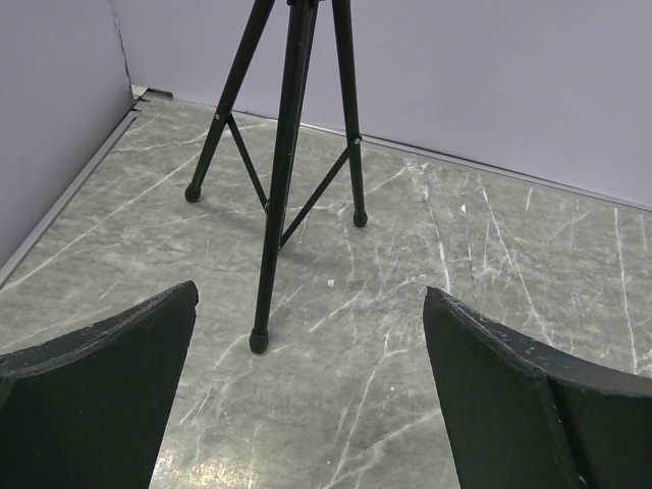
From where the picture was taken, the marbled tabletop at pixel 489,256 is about 53.9 cm away.
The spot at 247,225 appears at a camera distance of 49.8 cm.
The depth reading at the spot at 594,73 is 54.8 cm.
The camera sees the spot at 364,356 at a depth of 41.7 cm.
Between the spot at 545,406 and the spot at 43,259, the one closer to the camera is the spot at 545,406.
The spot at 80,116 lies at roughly 53.1 cm from the camera.
